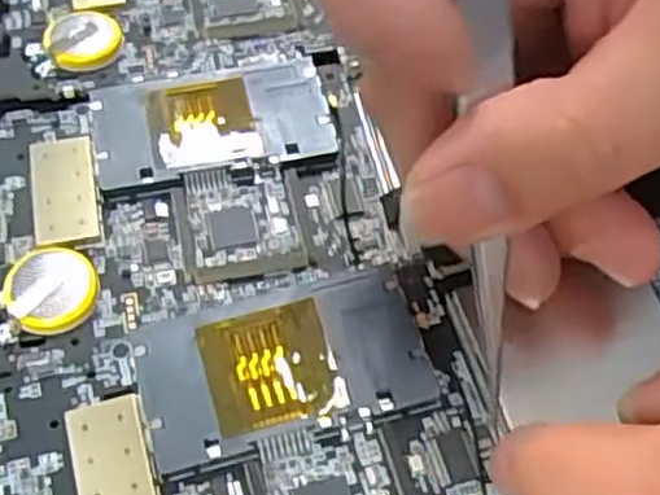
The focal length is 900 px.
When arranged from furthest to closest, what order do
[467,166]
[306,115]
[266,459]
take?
1. [306,115]
2. [266,459]
3. [467,166]

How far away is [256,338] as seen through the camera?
18.4cm

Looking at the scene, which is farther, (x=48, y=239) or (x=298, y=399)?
(x=48, y=239)

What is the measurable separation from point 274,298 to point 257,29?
0.290 feet

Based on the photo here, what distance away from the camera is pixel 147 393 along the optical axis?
0.579 feet

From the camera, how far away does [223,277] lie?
19.9cm

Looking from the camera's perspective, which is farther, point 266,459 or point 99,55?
point 99,55

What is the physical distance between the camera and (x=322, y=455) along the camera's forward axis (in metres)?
0.174

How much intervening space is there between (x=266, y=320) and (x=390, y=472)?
0.040 metres

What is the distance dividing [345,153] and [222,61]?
0.045m

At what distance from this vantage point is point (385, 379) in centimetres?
17.9

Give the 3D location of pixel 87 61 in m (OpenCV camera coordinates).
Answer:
(-0.062, -0.048, 0.231)

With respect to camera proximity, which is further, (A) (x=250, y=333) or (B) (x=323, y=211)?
(B) (x=323, y=211)

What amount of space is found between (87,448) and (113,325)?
0.030 m

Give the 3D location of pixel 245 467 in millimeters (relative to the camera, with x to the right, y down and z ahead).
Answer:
(-16, 42, 172)

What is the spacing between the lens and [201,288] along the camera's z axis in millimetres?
197

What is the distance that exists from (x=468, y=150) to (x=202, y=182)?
82 millimetres

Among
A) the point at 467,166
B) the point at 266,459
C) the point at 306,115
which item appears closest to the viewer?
the point at 467,166

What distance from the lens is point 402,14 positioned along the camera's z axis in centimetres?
14.6

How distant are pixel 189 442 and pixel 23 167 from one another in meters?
0.086

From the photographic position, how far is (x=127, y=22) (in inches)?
9.59

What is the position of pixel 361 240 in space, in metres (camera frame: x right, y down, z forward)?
(0.007, -0.002, 0.206)

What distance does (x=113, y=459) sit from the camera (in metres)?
0.169
